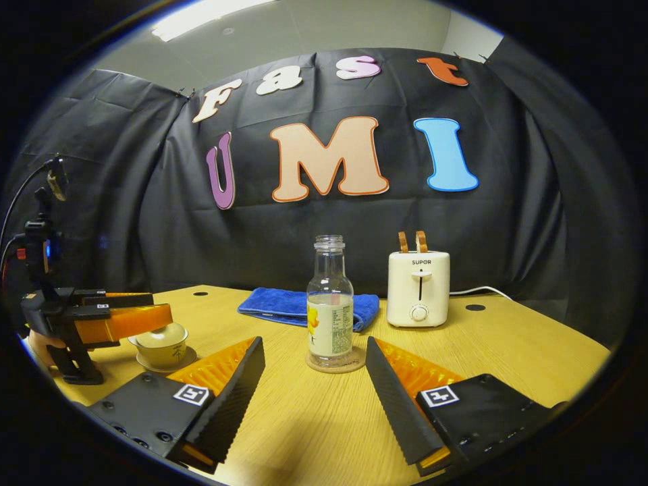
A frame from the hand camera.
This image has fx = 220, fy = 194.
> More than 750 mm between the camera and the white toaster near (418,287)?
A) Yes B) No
B)
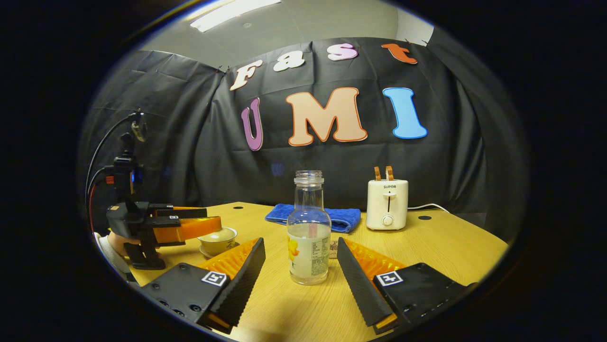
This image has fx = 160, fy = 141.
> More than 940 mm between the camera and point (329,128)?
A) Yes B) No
B)
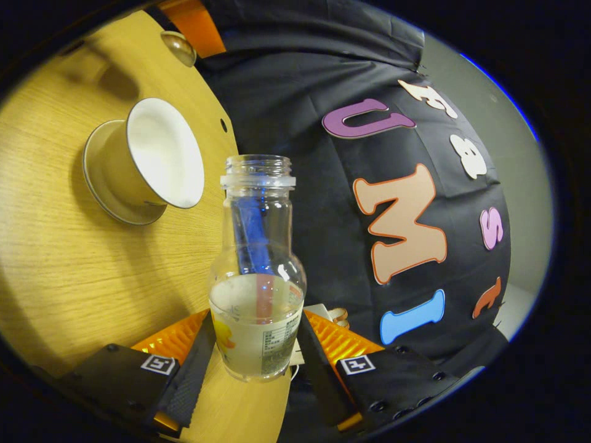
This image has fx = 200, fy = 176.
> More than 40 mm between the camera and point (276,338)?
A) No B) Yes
B)
